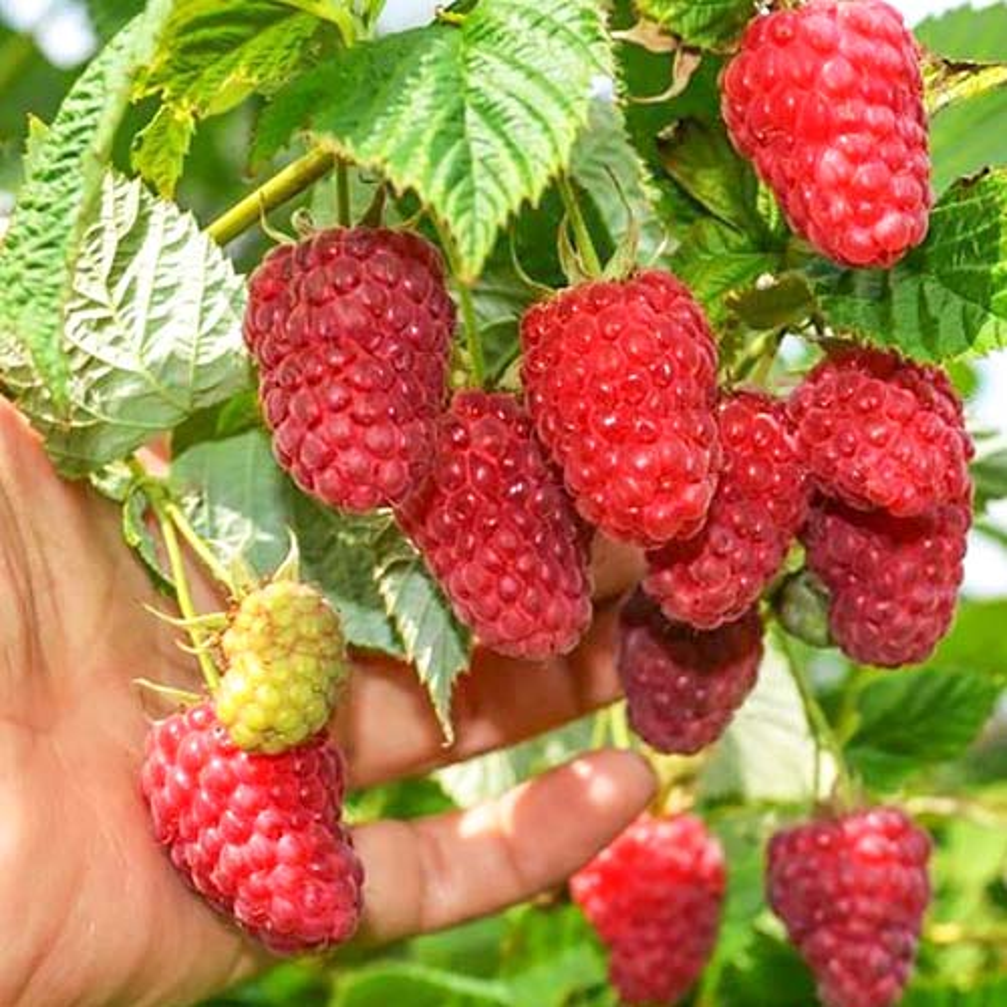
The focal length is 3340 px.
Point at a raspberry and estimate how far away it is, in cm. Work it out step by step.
Position in the image: (351, 361)
Opposite edges: (349, 230), (357, 510)
Apparent size = sqrt((357 - 349)^2 + (510 - 230)^2) = 280 px
Physical size: about 3.5 cm
Distance from the camera = focal length * physical size / apparent size = 3340 * 3.5 / 280 = 41.8 cm
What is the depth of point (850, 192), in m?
0.399
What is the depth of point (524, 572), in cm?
43.3
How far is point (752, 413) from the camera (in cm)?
44.2
